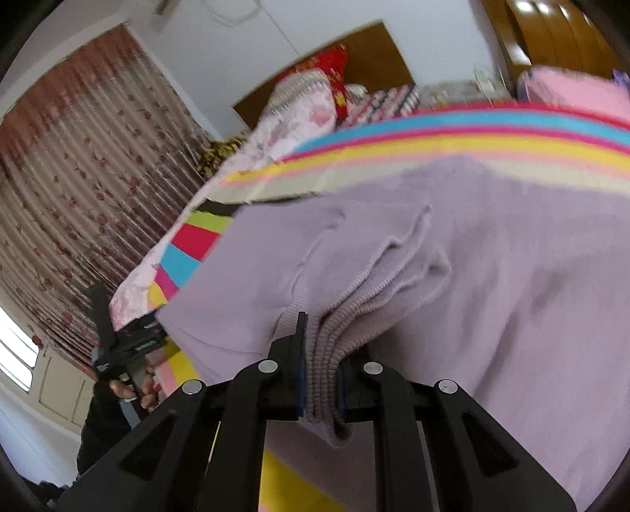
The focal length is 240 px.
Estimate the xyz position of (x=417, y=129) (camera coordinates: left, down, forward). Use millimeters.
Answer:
(-159, -207, 320)

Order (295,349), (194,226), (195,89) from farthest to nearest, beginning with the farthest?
(195,89) > (194,226) > (295,349)

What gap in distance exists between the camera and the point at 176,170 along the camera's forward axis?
1866 mm

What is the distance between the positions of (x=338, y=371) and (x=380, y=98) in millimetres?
1462

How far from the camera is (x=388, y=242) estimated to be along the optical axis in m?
0.14

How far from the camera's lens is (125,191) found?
4.987 feet

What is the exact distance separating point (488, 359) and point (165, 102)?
2.73m

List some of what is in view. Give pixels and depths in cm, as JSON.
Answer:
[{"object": "spread lilac cloth", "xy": [512, 276], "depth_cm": 11.5}]

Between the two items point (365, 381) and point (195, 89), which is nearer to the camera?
point (365, 381)

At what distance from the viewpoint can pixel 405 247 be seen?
0.14 m

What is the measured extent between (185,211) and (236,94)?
1283 mm

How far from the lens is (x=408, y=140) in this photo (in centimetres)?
31.1

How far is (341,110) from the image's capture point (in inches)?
42.26

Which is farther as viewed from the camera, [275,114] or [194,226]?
[275,114]

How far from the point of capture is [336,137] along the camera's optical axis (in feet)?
1.54

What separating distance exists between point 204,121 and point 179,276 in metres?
2.40

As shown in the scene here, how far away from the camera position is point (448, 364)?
110 mm

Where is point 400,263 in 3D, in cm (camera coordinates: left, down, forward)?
(-4.6, 0.2, 13.0)
